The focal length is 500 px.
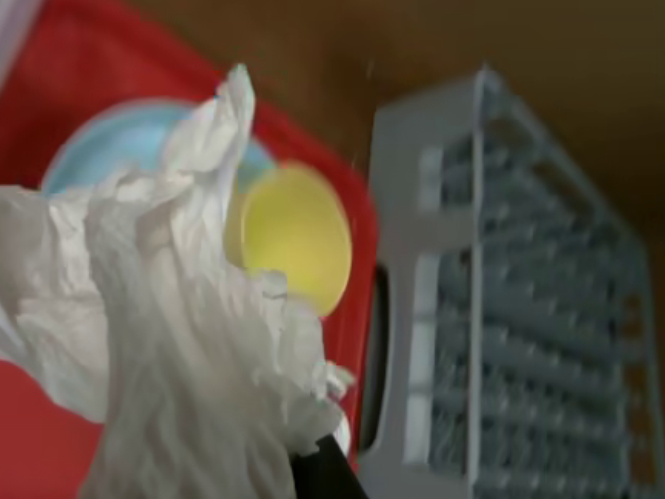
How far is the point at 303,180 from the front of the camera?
0.25 m

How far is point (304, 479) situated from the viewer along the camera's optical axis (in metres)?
0.06

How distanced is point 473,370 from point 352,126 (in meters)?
0.23

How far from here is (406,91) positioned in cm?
51.5

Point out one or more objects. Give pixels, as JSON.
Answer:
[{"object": "crumpled white tissue", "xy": [151, 324]}]

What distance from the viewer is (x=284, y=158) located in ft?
1.21

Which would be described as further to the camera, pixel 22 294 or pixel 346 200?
pixel 346 200

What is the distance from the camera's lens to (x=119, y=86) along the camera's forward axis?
280 mm

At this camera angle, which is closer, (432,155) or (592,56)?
(432,155)

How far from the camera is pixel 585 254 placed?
0.63 meters

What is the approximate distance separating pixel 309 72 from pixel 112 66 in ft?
0.58

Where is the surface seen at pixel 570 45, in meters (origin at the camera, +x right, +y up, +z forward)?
(0.240, 0.207, 0.524)

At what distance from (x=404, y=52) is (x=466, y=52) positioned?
73mm

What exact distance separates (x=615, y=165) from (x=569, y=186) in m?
0.20

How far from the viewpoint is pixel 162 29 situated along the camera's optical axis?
12.33 inches

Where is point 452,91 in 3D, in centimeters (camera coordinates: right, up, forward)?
(9.5, 12.7, 41.0)

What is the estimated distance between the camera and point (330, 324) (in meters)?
0.37

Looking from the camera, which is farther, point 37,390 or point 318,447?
point 37,390
